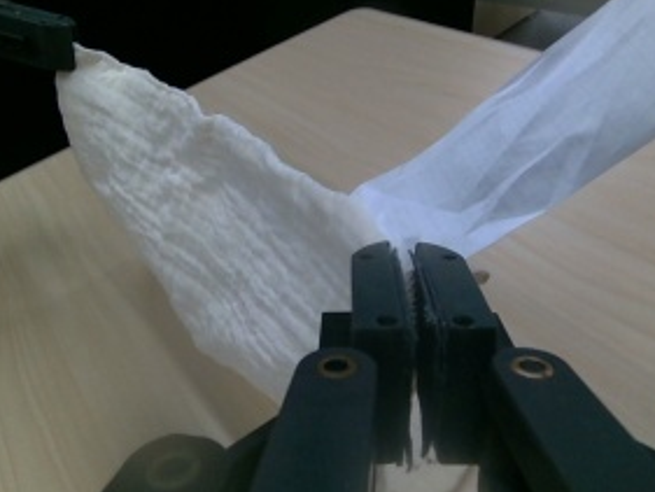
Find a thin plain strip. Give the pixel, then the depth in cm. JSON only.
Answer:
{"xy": [614, 103], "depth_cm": 15.8}

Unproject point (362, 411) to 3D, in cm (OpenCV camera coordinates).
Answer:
(0.4, 2.0, 6.0)

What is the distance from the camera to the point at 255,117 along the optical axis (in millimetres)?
517

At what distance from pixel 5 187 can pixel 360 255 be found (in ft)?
1.77

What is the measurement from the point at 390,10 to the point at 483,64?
2.706ft

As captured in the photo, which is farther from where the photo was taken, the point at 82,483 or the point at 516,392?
the point at 82,483

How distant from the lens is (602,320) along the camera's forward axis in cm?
26.5

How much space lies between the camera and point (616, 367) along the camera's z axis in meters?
0.24

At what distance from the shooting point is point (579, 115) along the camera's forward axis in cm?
15.9

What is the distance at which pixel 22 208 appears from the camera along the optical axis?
1.597ft

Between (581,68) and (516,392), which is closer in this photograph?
(516,392)

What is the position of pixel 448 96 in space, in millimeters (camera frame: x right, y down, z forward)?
(113, -138, 465)

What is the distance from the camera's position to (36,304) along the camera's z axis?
1.250 ft

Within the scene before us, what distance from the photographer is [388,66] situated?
1.758 feet

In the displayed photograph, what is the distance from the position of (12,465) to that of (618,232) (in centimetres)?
37.7

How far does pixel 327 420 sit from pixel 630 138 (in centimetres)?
15.0

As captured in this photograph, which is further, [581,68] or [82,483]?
[82,483]

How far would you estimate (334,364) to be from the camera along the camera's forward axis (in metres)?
0.07
